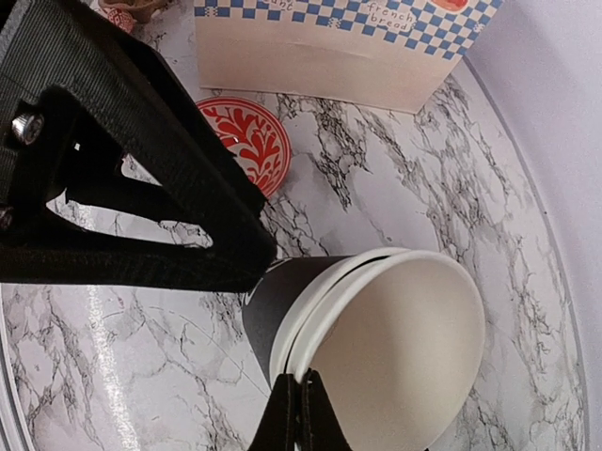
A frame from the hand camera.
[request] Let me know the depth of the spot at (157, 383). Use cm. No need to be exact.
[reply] 25 centimetres.
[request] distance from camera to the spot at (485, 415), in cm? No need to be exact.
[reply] 29 centimetres.
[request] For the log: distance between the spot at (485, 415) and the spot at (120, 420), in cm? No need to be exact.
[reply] 39 centimetres.
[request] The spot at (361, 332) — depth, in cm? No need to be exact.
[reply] 15 centimetres.
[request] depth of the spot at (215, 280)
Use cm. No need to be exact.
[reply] 8 centimetres.
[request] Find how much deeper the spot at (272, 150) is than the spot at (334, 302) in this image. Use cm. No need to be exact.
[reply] 20 centimetres.
